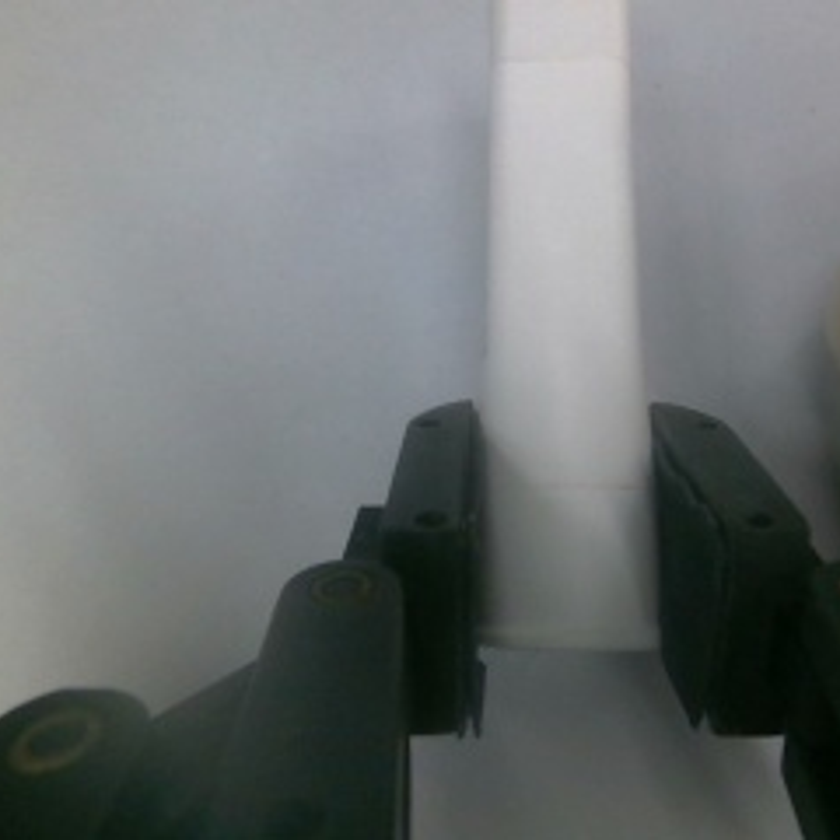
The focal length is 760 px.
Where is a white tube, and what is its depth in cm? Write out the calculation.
Position in the image: (568, 579)
Edges: (491, 325), (638, 325)
Apparent size = 638 - 491 = 147 px
True size ≈ 1.6 cm
Distance from the camera = focal length * true size / apparent size = 760 * 1.6 / 147 = 8.3 cm
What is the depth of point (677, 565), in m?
0.079
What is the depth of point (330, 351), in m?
0.126
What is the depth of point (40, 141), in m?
0.137
